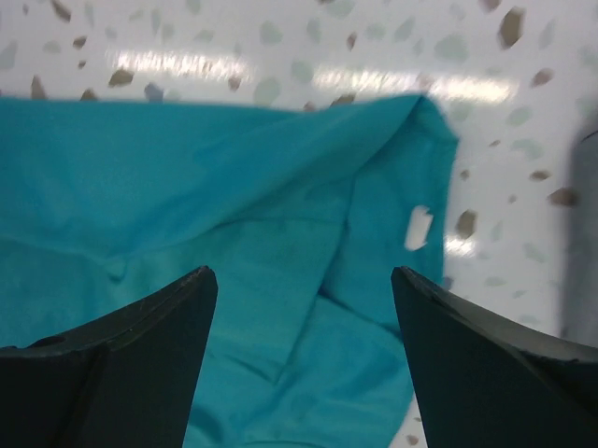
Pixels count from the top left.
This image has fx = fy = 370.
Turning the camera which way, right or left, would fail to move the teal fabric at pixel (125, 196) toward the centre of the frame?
right

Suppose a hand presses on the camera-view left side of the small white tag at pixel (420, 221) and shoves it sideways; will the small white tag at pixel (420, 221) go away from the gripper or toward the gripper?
away from the gripper

